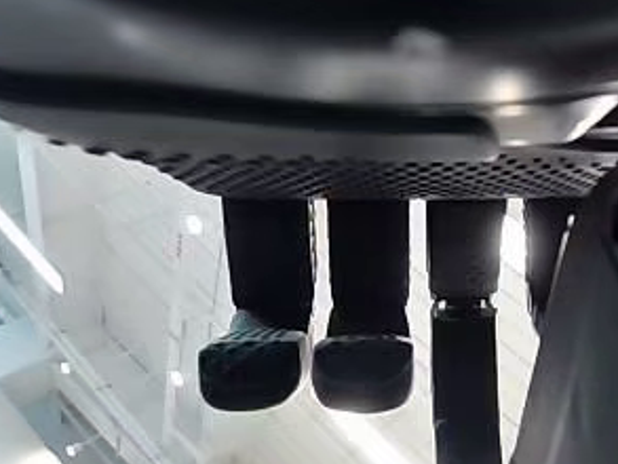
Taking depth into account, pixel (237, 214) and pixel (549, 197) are 0.066 meters apart.
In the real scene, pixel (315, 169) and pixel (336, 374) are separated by 0.072 meters, point to point.
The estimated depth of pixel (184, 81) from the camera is 0.056 meters.
